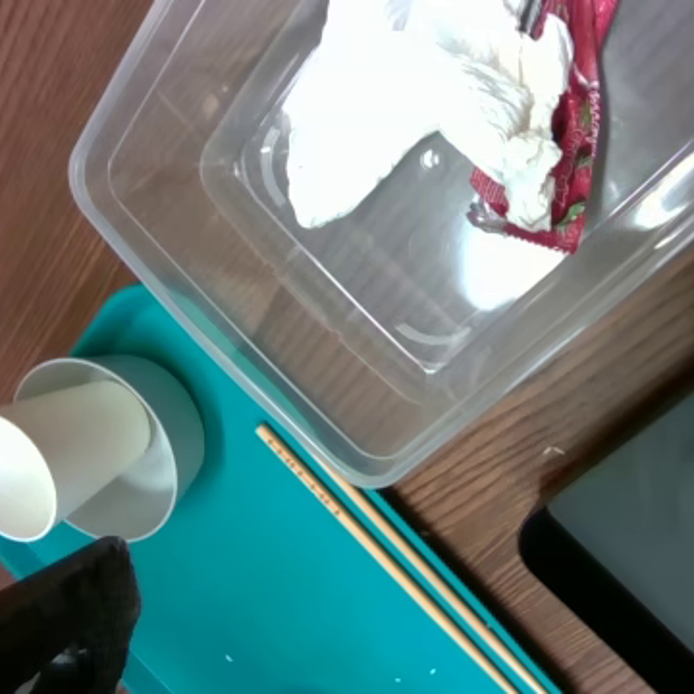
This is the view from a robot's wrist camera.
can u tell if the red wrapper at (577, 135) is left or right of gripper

right

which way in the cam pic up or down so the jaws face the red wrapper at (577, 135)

up

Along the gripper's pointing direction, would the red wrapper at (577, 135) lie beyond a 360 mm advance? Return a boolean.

false

